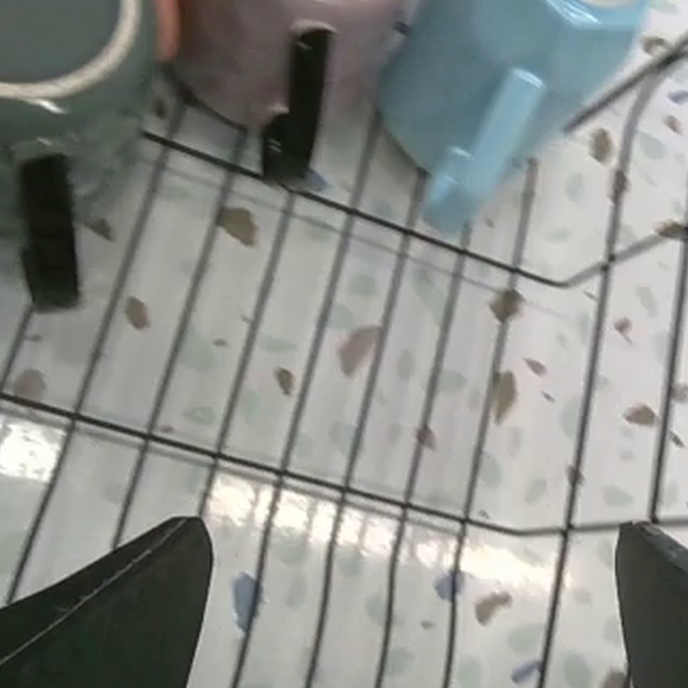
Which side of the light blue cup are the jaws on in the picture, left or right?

left

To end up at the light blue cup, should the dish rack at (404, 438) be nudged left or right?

right

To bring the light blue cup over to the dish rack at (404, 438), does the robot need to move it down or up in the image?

down

